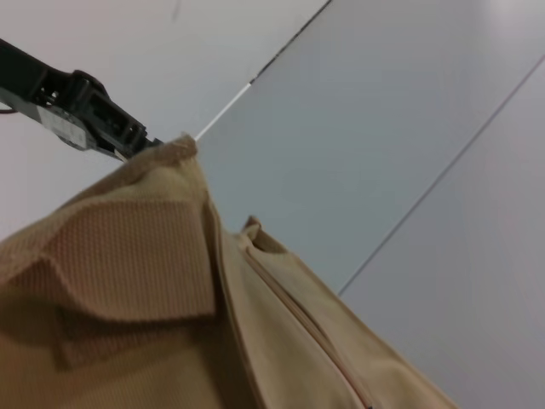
The distance from the camera to the surface at column 105, row 66 is 75cm.
Of the surface at column 427, row 305 and the surface at column 461, row 75, the one farther from the camera is the surface at column 461, row 75.
The camera sees the surface at column 456, row 215 at a depth of 55cm.
